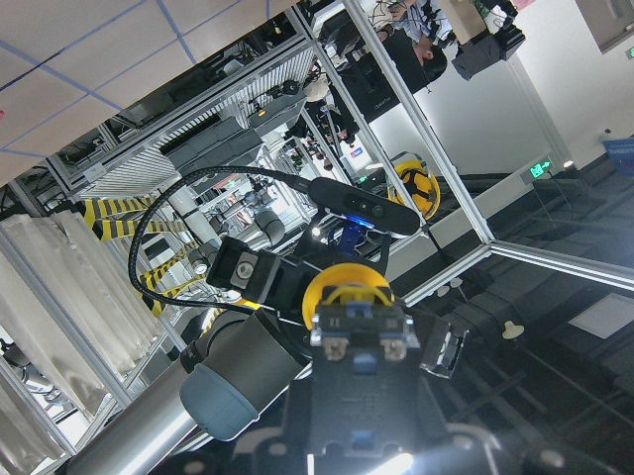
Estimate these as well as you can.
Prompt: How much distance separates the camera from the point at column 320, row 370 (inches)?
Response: 5.4 in

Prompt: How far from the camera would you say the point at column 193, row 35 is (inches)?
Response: 43.4 in

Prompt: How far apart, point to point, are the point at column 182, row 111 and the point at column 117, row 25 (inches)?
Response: 40.2 in

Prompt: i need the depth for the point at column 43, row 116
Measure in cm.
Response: 102.3 cm

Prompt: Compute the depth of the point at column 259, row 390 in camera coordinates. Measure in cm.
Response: 41.8 cm

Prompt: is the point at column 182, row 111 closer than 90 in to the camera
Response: yes

